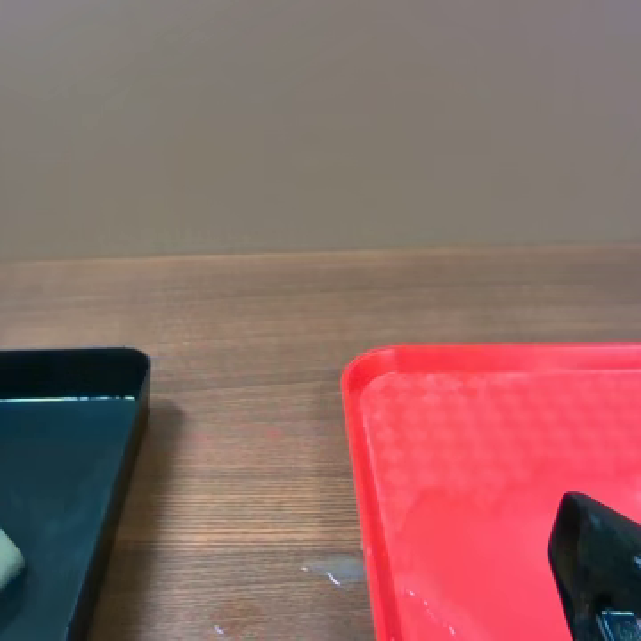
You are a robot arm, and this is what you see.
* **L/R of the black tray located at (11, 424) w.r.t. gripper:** left
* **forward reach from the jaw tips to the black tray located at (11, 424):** 24.1 cm
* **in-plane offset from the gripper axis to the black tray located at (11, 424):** left 16.7 cm, then down 15.5 cm
